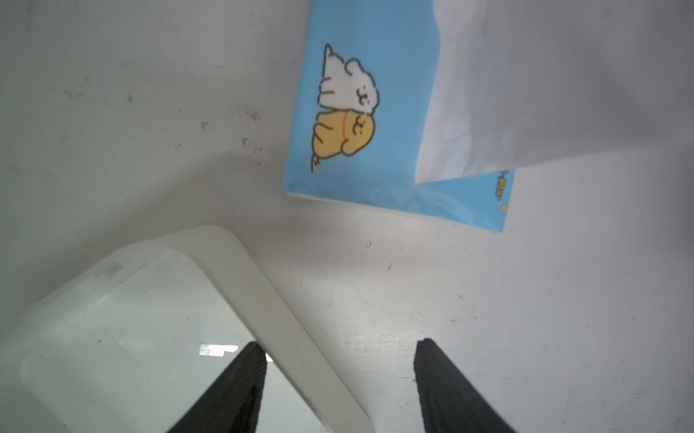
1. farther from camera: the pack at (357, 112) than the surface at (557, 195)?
No.
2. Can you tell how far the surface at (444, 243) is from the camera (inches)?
Around 6.5 inches.
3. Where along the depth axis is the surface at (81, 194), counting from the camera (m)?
Around 0.123 metres.
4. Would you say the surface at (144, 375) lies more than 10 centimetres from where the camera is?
Yes.
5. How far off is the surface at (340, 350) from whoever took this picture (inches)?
Around 6.1 inches.
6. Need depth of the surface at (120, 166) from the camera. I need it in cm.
Around 12.6 centimetres.
